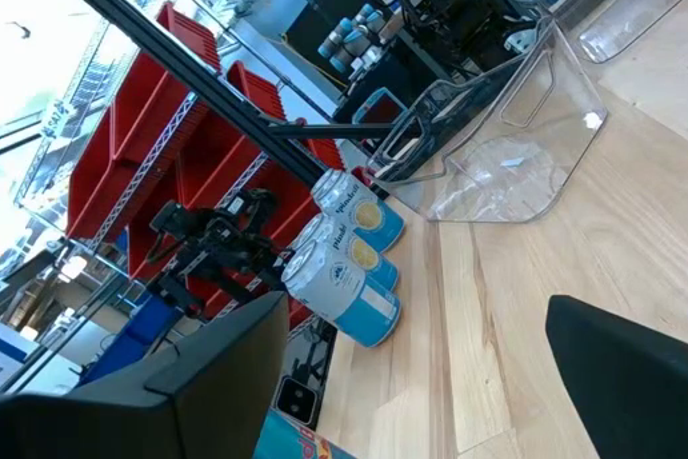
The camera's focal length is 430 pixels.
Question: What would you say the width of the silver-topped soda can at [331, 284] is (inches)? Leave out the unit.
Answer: 2.5

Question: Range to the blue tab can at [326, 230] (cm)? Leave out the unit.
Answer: 48.6

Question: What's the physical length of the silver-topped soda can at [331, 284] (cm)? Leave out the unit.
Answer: 12.8

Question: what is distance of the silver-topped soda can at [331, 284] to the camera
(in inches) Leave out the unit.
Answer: 16.8

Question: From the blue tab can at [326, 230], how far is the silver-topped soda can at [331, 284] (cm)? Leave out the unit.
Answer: 8.1

